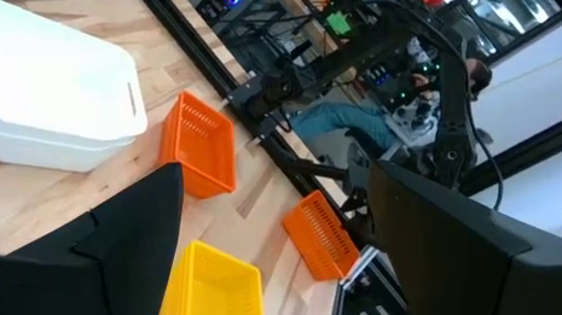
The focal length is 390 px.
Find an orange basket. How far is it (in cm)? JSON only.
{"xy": [320, 238], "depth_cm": 77.8}
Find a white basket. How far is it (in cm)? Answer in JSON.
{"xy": [38, 105], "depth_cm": 36.0}
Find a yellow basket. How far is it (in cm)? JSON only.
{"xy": [215, 287], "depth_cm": 51.1}
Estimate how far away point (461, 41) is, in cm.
63.5
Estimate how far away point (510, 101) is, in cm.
468.9
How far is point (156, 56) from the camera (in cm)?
75.8
